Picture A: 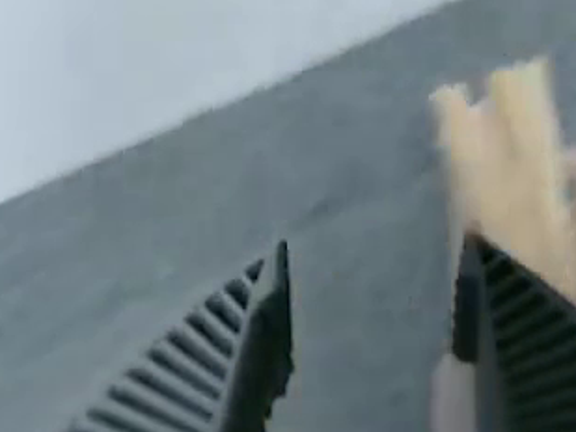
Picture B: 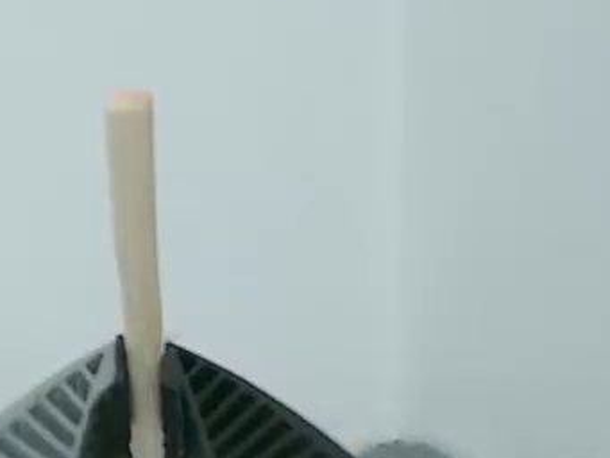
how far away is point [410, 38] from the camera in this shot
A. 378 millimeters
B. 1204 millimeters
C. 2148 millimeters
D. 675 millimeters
D

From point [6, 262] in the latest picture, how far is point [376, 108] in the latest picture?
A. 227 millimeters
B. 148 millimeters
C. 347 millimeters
C

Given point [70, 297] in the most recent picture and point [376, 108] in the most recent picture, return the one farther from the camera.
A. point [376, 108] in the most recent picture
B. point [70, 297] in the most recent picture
A

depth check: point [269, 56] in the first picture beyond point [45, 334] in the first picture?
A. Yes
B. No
A

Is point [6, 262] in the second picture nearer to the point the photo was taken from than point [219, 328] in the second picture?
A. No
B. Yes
B

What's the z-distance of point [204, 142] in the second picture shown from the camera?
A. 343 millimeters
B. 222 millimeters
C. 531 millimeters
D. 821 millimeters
C

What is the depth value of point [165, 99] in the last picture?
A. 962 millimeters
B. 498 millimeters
B

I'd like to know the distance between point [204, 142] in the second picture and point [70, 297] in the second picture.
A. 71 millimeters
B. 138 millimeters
B

